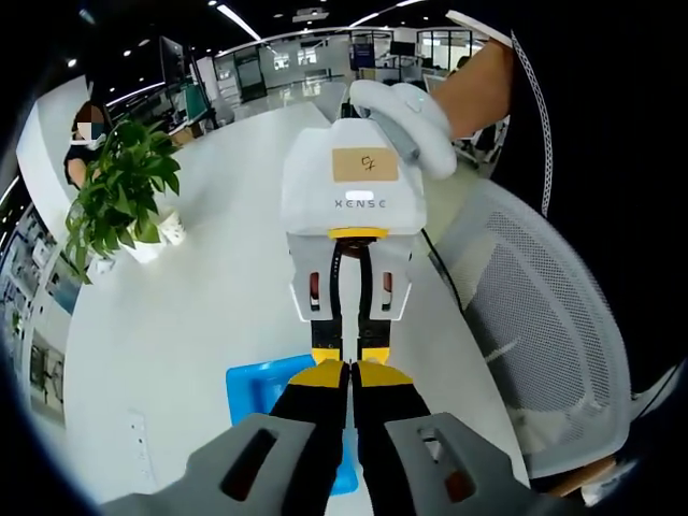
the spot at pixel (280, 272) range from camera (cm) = 37
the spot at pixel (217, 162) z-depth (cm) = 73
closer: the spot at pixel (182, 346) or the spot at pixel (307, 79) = spot at pixel (182, 346)
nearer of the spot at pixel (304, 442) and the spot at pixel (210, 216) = spot at pixel (304, 442)
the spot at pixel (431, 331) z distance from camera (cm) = 29
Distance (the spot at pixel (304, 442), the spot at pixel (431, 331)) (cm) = 28
